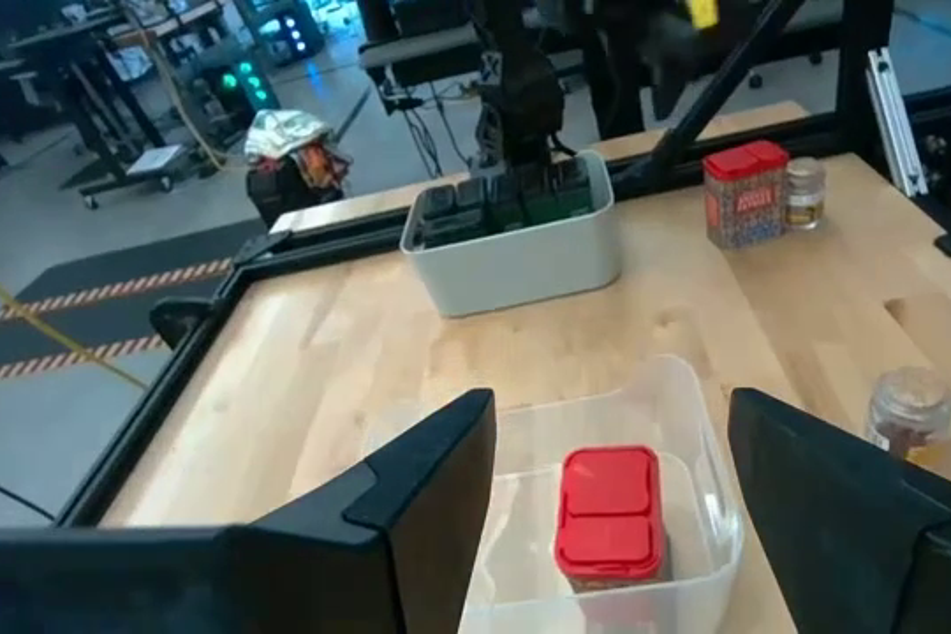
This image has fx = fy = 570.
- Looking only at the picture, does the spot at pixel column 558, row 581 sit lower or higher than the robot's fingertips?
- In the picture, the spot at pixel column 558, row 581 appears lower than the robot's fingertips.
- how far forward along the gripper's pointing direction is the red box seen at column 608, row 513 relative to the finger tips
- Roughly 0.118 metres ahead of the tips.
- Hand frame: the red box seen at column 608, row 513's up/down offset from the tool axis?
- Target offset 0.115 metres down.
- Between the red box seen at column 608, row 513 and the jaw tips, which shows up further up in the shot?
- In the shot, the jaw tips appear further up.
